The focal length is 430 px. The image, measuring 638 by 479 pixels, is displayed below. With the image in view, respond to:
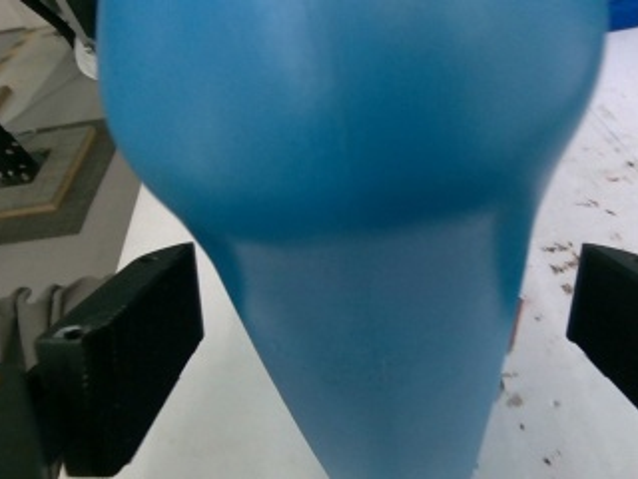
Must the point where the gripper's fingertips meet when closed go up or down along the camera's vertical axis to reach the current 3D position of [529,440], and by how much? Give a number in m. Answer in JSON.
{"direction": "down", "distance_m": 0.067}

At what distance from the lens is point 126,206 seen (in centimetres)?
132.8

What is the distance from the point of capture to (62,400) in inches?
2.46

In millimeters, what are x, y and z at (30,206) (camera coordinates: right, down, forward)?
(-874, -100, 1366)

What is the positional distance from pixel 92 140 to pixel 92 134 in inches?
0.83

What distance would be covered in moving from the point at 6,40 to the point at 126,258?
2883 millimetres

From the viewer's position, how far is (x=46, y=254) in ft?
4.113

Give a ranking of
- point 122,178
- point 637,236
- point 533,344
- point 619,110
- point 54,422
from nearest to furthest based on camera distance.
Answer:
point 54,422, point 533,344, point 637,236, point 619,110, point 122,178

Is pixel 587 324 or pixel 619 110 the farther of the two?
pixel 619 110

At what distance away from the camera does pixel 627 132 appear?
0.812ft

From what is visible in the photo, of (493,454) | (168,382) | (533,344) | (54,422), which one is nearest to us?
(54,422)

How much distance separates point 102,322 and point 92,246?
1322mm

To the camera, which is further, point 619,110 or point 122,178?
point 122,178

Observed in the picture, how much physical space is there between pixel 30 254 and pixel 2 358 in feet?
3.595

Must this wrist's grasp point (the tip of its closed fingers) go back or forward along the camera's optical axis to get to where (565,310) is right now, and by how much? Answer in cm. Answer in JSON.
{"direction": "forward", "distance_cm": 7.1}

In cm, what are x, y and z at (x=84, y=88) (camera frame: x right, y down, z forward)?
(-98.6, -63.7, 188.2)

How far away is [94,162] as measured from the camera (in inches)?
59.21

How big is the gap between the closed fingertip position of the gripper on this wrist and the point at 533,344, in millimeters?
105

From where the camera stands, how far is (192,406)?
0.615 feet

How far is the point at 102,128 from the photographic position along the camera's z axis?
1643mm

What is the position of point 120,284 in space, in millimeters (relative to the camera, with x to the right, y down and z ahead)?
(-35, 8, 80)

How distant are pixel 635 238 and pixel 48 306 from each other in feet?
1.380

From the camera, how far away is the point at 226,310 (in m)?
0.216

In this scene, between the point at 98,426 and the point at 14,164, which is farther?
the point at 14,164

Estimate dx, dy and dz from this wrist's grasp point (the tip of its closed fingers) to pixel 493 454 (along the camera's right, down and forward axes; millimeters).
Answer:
(48, 71, 41)

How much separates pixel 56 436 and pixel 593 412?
17.1cm

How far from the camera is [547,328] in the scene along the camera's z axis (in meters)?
0.179
